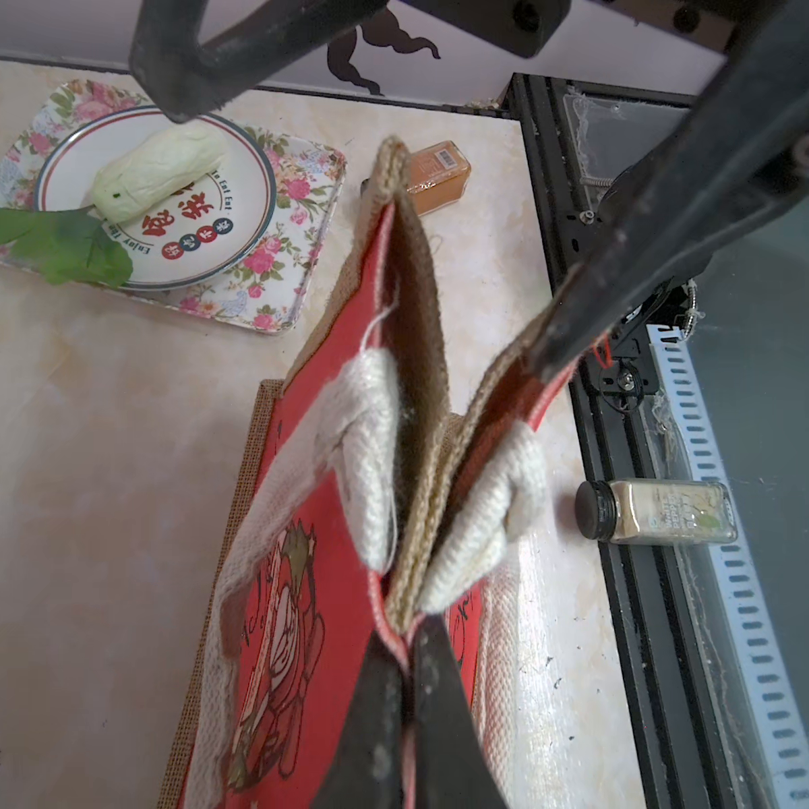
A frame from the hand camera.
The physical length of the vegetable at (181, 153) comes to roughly 123 mm.
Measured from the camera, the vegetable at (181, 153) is 396 mm away.
